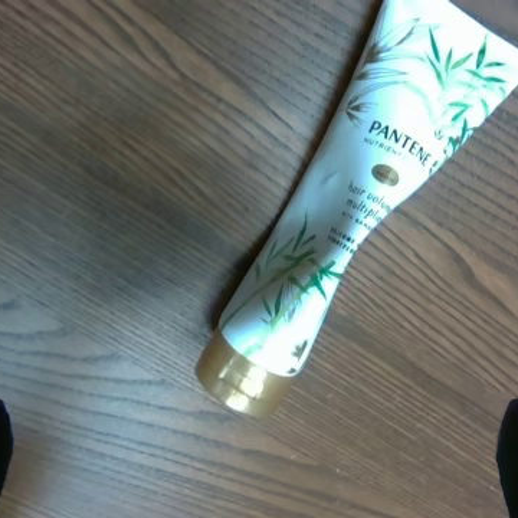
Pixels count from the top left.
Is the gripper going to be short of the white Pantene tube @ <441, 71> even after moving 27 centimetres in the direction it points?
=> no
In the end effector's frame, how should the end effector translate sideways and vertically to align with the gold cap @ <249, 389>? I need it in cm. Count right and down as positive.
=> 0.2, 8.1
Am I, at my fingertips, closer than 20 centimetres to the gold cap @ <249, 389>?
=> yes
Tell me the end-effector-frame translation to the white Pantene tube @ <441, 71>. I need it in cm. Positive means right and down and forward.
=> 8.6, -5.7, 14.9
